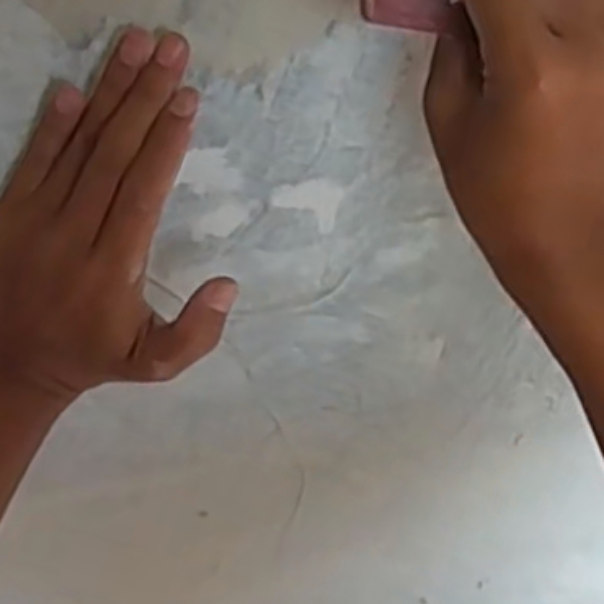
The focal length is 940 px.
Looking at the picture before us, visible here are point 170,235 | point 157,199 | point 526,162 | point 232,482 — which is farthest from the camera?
point 232,482

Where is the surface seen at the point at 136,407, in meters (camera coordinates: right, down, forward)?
(-0.089, 0.056, 0.522)

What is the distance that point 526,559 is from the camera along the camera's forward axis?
69.6 cm

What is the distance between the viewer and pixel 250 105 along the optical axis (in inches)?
15.78

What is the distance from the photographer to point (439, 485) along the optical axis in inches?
24.08

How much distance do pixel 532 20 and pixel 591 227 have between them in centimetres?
8.1

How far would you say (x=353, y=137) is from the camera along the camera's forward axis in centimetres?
42.0

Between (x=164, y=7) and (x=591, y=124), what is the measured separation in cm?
17.1

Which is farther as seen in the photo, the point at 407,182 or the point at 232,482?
the point at 232,482

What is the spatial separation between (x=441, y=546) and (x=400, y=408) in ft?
0.533

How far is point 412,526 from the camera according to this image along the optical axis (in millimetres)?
640

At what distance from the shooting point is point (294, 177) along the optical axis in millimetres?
429

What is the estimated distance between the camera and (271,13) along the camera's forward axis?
37.6 cm

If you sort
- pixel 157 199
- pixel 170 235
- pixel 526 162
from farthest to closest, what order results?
pixel 170 235 > pixel 157 199 > pixel 526 162

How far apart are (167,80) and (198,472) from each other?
0.273 m

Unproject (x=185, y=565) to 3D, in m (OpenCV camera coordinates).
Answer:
(-0.074, 0.168, 0.621)

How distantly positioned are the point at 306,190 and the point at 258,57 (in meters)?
0.071

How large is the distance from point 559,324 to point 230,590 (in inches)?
15.34

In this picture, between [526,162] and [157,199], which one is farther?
[157,199]

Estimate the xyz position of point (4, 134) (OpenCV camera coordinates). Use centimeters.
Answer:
(-12.1, -6.9, 39.2)

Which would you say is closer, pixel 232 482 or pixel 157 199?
pixel 157 199

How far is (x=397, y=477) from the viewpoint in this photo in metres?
0.595

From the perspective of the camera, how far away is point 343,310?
1.611 ft
